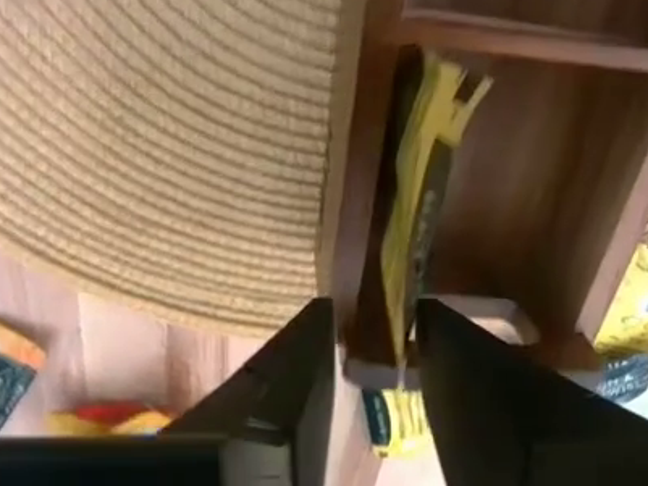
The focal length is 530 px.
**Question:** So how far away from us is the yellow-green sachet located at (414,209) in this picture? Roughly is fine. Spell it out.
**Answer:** Four inches.

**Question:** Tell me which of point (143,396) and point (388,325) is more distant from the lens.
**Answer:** Point (143,396).

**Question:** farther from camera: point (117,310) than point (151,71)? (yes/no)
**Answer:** Yes.

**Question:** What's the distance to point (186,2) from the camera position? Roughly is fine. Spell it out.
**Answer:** Six inches.

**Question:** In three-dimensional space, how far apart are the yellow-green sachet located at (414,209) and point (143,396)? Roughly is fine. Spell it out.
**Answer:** Six inches.

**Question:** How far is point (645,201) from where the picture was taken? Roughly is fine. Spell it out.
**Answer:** Five inches.

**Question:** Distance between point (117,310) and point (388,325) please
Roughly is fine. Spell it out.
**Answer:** Four inches.

